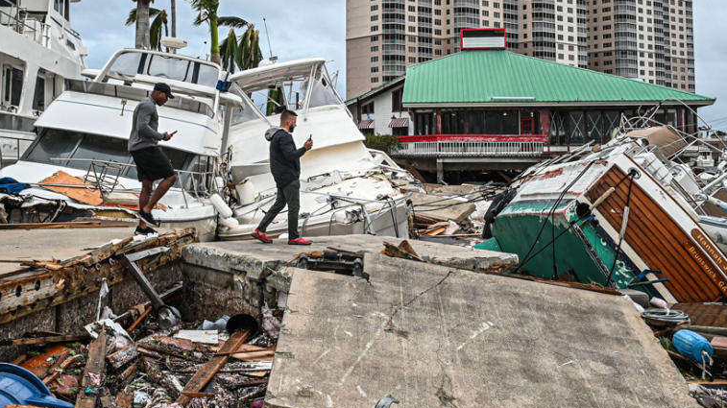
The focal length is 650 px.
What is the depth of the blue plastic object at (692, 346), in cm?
531.6
